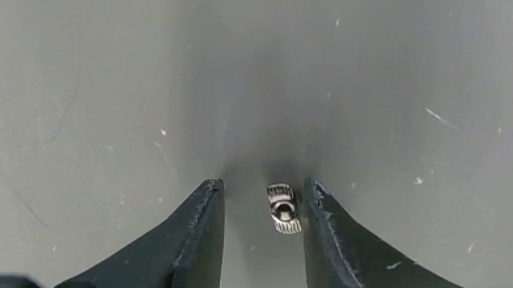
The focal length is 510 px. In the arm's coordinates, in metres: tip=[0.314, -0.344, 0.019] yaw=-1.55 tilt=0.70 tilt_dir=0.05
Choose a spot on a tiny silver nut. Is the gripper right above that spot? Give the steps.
Tiny silver nut: pixel (283, 206)
Where the gripper would land: (261, 189)
Gap right in the picture ≈ 0.006 m
Gap up in the picture ≈ -0.004 m
Picture right, in the arm's axes = (cos(yaw), sin(yaw)) = (cos(-1.55), sin(-1.55)) = (0.021, -1.000)
Picture up, in the arm's axes = (-sin(yaw), cos(yaw)) = (1.000, 0.021)
Move = gap right × picture right + gap up × picture up = 0.006 × (0.021, -1.000) + (-0.004) × (1.000, 0.021) = (-0.004, -0.006) m
New position = tip + move = (0.314, -0.344) + (-0.004, -0.006) = (0.310, -0.350) m
Length of the move = √((-0.004)² + (-0.006)²) = 0.007 m
Lined up (within 0.02 m)? 0.007 < 0.02, so yes
